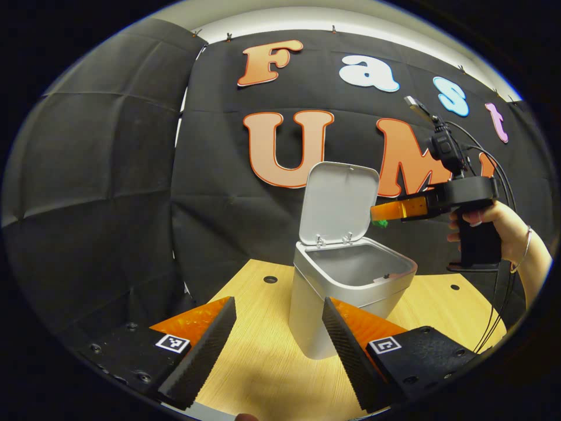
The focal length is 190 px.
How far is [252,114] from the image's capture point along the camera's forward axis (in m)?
0.605

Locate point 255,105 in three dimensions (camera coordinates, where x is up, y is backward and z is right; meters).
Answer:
(0.446, -0.595, -0.094)

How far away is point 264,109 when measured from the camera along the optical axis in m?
0.592

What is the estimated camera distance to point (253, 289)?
2.053ft

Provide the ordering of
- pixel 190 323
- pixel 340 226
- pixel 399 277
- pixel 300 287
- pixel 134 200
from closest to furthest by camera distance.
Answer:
pixel 190 323 → pixel 399 277 → pixel 300 287 → pixel 340 226 → pixel 134 200

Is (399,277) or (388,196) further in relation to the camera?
(388,196)

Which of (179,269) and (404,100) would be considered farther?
(179,269)

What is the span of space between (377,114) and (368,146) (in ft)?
0.486

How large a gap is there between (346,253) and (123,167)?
783mm

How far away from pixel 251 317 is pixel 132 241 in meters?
0.528

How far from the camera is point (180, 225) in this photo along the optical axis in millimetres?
742

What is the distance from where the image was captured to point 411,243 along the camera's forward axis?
627 millimetres

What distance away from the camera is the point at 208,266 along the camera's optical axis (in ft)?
2.744

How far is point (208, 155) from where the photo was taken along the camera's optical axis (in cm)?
65.8

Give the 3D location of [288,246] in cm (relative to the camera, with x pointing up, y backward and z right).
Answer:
(-17.6, -79.2, 3.7)

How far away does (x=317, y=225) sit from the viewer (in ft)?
1.356

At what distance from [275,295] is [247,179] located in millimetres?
498

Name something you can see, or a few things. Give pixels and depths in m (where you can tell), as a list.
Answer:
- white plastic bin (340, 295): 0.241 m
- small pale wooden tabletop (267, 374)
